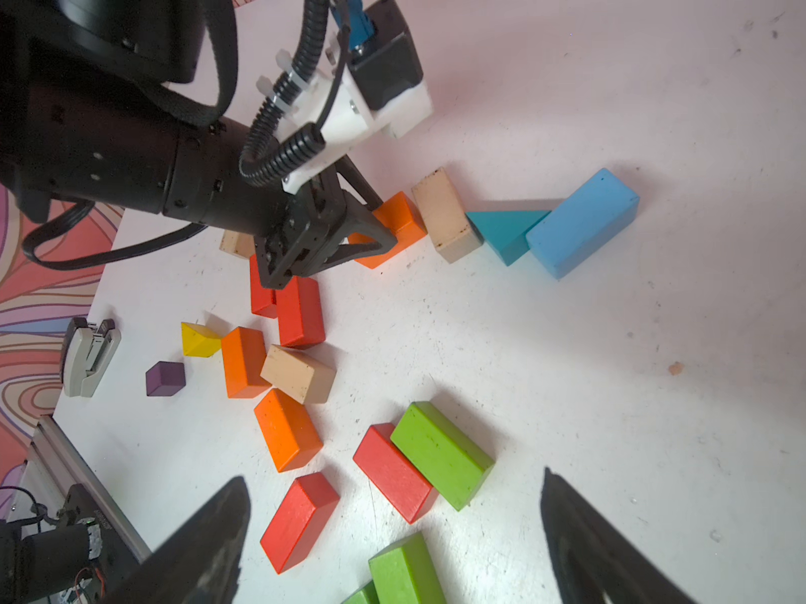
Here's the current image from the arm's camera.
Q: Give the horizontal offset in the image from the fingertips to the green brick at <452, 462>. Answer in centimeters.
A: 3.2 cm right.
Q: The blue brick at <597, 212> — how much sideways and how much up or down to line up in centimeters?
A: Needs 11.6 cm right and 4.2 cm up to point at the blue brick at <597, 212>.
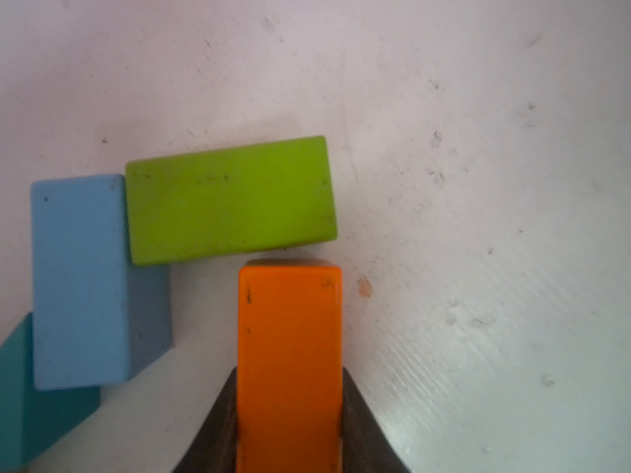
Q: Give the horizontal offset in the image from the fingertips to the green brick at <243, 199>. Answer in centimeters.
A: 1.2 cm left.
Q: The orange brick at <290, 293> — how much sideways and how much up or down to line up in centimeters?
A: Needs 0.1 cm right and 4.1 cm up to point at the orange brick at <290, 293>.
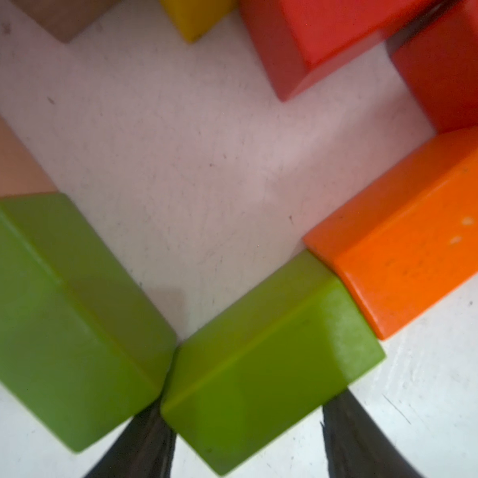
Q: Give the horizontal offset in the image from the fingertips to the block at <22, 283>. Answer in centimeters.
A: 5.4 cm left.
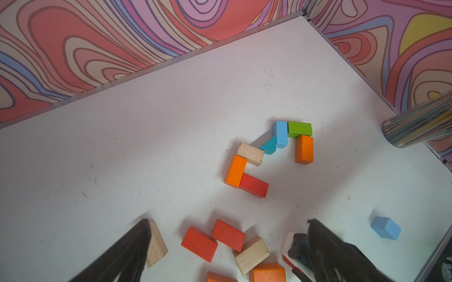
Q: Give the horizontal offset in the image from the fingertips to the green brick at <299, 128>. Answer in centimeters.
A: 17.6 cm right.
